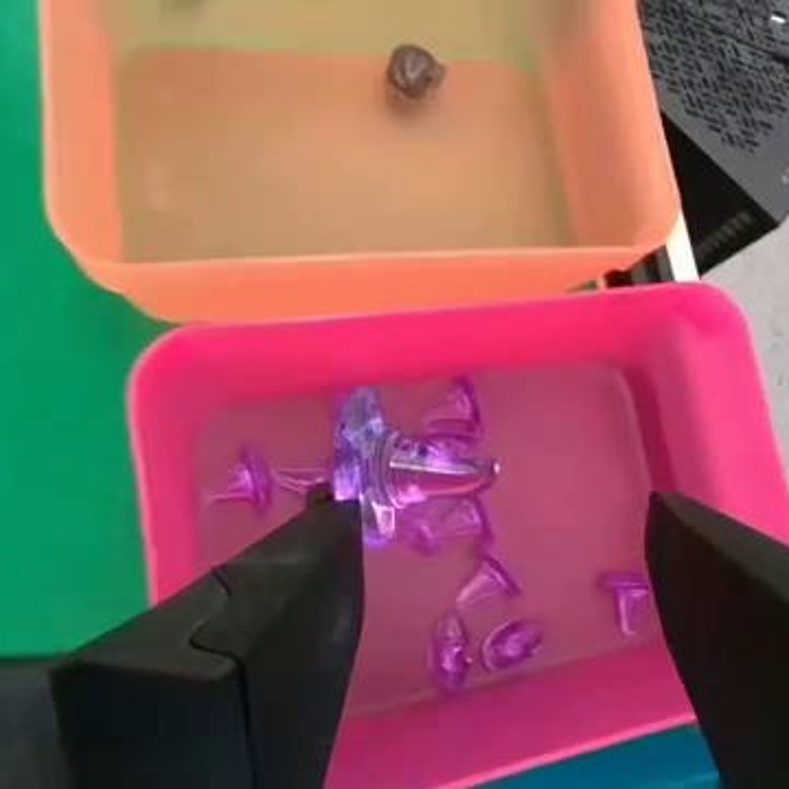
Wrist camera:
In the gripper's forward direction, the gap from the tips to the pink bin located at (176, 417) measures 10.3 cm.
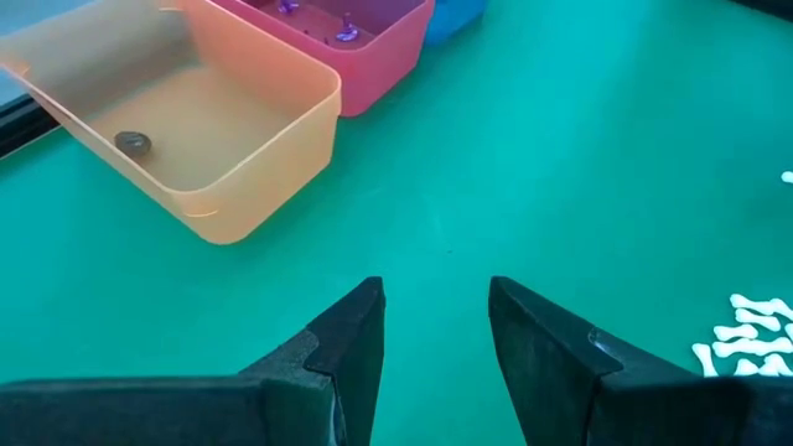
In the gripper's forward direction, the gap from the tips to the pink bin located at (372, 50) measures 22.5 cm.
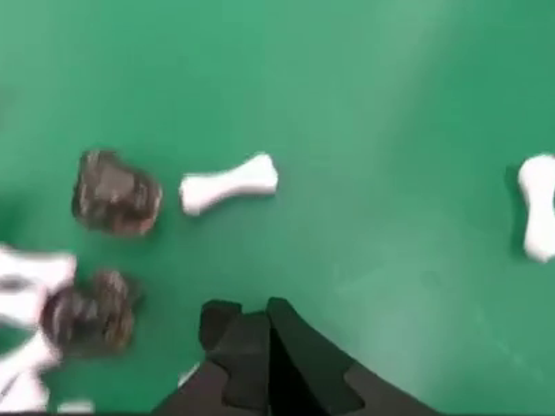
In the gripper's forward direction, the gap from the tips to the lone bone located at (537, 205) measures 2.0 cm.
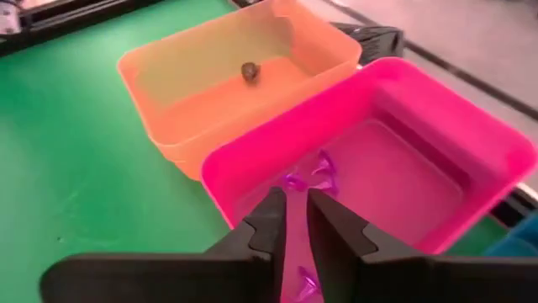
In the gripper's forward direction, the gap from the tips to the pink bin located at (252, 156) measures 9.7 cm.
